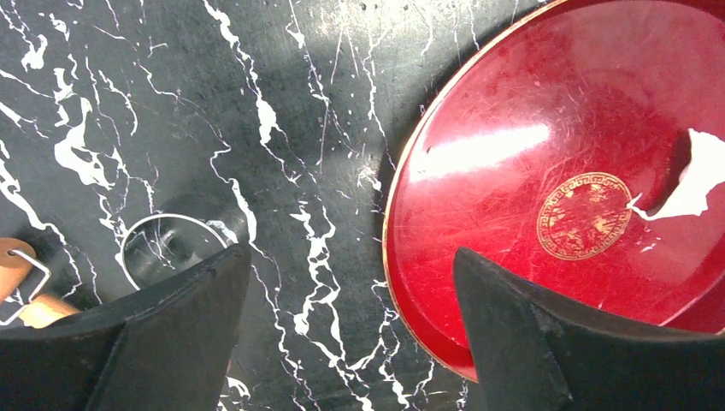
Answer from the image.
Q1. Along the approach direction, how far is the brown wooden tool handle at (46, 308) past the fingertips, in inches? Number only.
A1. 1.1

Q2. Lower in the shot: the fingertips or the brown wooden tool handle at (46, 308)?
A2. the brown wooden tool handle at (46, 308)

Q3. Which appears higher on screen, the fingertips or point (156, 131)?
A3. point (156, 131)

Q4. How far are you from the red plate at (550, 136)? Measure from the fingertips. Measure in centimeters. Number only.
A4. 17.4

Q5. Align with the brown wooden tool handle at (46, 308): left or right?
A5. left

